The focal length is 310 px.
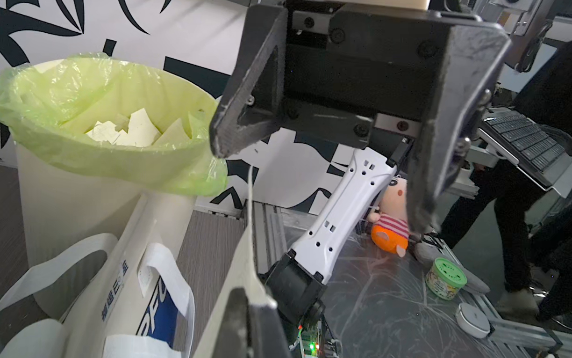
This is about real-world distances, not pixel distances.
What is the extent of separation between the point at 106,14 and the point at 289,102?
0.563 meters

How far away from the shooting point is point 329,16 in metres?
0.148

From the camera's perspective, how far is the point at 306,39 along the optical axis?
16.2 centimetres

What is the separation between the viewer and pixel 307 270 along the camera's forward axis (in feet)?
1.565

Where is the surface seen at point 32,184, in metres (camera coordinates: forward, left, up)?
(0.322, 0.285, -0.007)

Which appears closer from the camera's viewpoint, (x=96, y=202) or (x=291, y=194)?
(x=96, y=202)

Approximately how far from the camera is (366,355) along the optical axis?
60.1cm

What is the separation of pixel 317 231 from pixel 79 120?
39.5cm

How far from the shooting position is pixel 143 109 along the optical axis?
0.515 metres

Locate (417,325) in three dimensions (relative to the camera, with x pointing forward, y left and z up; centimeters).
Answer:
(69.8, -24.6, -25.9)

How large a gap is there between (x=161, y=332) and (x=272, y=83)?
0.300 metres

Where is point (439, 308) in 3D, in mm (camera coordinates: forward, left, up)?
(762, -315, -247)

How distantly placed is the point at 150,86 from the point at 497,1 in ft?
2.131

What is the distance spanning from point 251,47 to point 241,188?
0.657m

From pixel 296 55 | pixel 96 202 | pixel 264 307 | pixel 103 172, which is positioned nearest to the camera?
pixel 264 307

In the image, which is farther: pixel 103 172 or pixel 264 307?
pixel 103 172

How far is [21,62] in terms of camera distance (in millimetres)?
553

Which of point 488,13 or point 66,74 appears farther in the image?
point 488,13

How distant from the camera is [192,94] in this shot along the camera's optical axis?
49.5 centimetres

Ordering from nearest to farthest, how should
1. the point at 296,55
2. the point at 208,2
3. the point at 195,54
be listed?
1. the point at 296,55
2. the point at 208,2
3. the point at 195,54

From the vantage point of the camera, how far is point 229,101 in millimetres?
138

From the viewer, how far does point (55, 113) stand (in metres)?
0.377

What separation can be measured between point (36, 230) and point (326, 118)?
0.392 m
